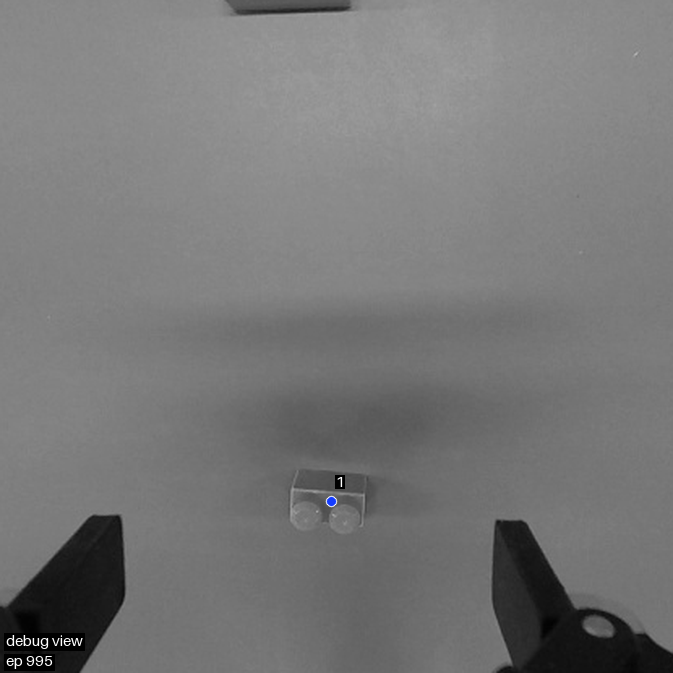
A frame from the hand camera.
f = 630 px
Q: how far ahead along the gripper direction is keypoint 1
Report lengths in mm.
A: 342
